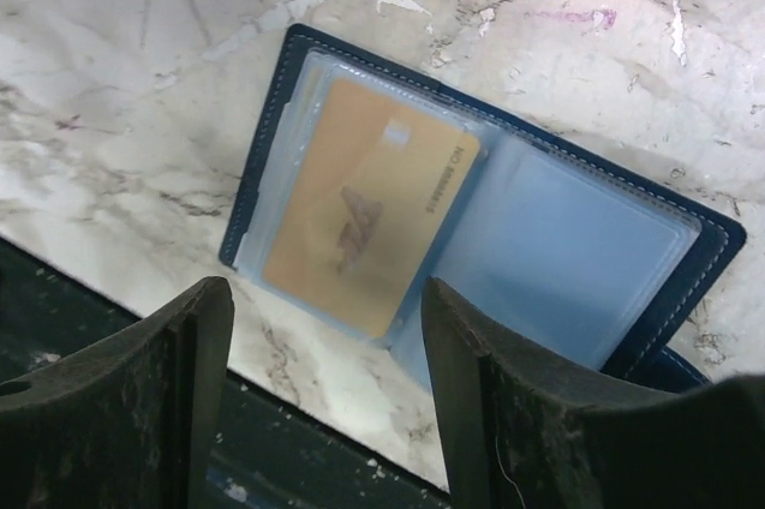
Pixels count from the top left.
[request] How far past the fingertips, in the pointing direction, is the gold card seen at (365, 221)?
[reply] Around 4.0 cm forward.
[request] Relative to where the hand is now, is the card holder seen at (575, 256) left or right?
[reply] The card holder seen at (575, 256)? right.
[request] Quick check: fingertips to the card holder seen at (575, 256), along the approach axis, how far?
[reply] 1.5 cm along the approach axis.
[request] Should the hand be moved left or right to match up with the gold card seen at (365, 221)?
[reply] My answer: right.
